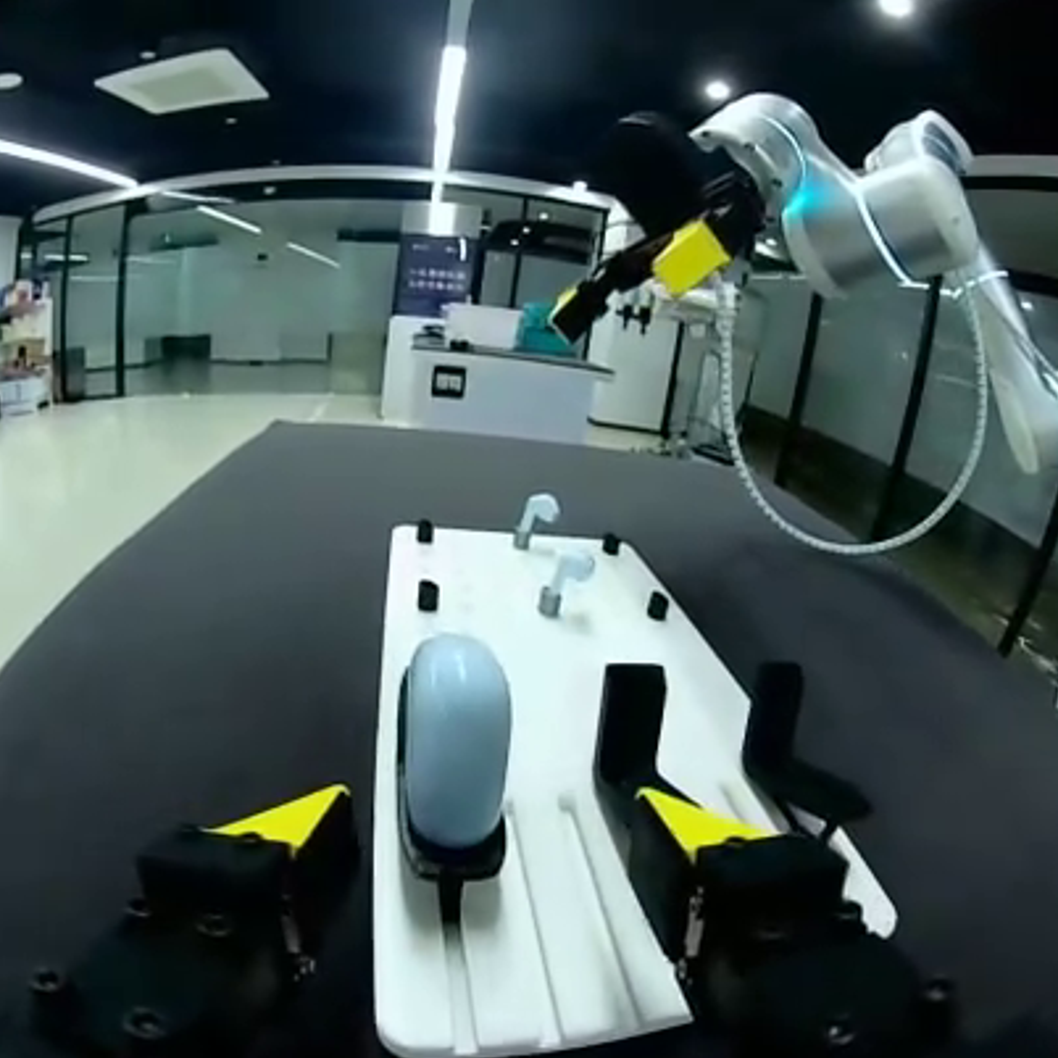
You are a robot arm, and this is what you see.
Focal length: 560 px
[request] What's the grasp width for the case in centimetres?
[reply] 2.4 cm
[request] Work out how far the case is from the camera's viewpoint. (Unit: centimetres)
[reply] 11.4 cm
